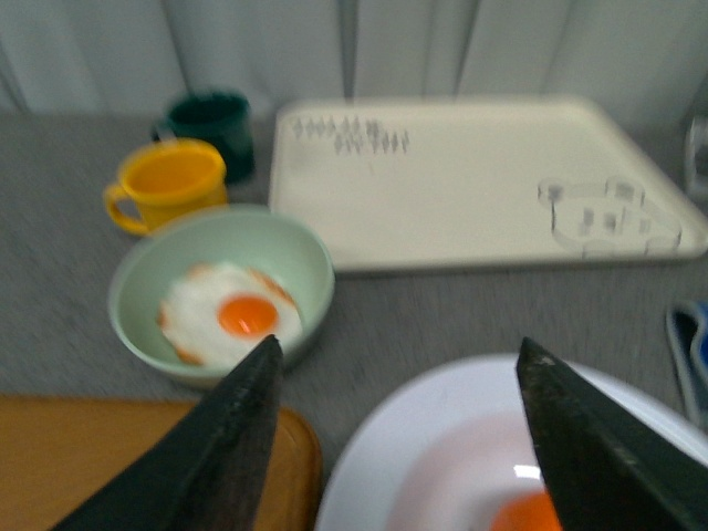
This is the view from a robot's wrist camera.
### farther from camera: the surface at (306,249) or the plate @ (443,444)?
The surface at (306,249).

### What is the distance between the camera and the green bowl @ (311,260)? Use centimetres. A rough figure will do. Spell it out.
Thirty centimetres.

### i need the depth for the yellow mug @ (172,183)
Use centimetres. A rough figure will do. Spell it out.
Thirty-seven centimetres.

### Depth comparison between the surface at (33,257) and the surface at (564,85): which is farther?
The surface at (564,85).

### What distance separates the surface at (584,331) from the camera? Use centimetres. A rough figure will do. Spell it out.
Thirty-three centimetres.

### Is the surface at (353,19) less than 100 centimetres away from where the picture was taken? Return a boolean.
True

